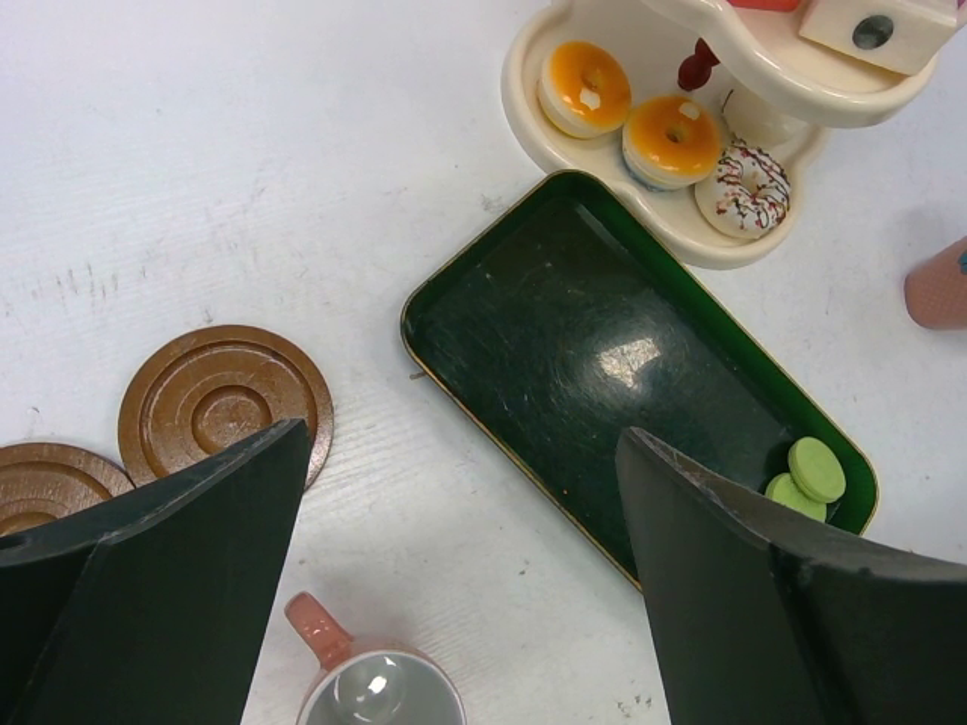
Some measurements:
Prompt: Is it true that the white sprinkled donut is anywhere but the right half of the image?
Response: no

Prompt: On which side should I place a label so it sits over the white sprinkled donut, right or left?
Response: right

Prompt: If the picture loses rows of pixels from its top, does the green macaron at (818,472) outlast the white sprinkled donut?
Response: yes

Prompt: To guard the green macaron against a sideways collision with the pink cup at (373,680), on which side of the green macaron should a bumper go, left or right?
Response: left

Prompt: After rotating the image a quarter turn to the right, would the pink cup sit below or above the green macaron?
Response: above

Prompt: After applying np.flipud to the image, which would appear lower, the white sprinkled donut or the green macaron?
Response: the white sprinkled donut

